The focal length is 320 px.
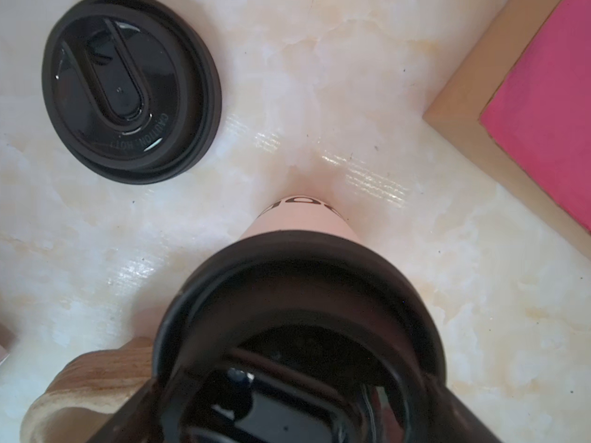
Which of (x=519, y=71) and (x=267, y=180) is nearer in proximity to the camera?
(x=519, y=71)

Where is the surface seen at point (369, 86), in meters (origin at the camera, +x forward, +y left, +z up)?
(0.176, -0.041, 0.071)

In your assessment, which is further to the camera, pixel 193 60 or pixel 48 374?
pixel 48 374

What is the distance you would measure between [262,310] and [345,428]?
0.120ft

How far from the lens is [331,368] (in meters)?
0.080

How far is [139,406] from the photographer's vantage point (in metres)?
0.080

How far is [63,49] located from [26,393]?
0.239m

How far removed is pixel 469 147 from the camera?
166mm

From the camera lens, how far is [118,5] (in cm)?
14.5

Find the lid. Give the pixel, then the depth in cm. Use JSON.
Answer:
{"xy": [298, 246], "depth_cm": 8.2}

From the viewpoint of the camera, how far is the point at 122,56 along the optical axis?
0.147 m

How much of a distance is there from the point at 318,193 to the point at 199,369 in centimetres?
13.3

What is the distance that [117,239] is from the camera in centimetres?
20.2

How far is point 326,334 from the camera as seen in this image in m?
0.079

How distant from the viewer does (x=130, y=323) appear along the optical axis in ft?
0.722

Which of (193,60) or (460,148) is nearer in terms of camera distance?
(193,60)

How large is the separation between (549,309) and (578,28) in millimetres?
169

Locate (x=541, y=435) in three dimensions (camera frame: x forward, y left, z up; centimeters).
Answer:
(24.7, -18.7, -15.3)
